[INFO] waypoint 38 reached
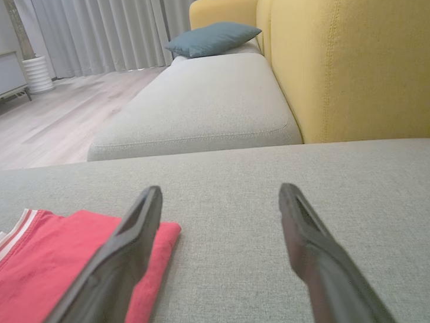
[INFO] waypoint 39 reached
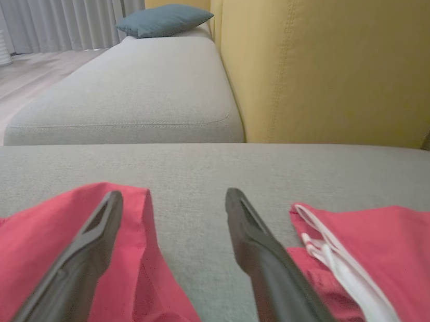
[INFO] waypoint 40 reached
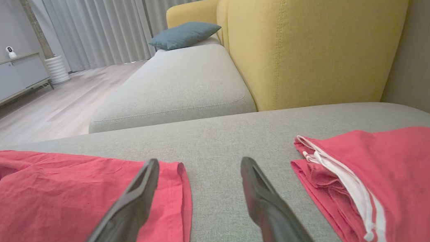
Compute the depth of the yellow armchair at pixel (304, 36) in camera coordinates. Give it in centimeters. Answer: 49.7 cm
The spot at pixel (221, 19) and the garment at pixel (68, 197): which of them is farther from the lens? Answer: the spot at pixel (221, 19)
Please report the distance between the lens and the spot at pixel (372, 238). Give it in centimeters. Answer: 15.5 cm
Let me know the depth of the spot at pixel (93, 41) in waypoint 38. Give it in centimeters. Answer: 382.2 cm
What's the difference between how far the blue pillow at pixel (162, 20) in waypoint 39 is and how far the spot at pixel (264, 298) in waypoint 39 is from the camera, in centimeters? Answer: 140.9 cm
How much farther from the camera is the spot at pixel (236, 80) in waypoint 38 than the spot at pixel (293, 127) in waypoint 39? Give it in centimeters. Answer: 57.1 cm
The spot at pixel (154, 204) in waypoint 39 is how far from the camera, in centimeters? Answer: 24.2 cm
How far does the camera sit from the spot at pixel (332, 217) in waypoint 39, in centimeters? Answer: 21.9 cm
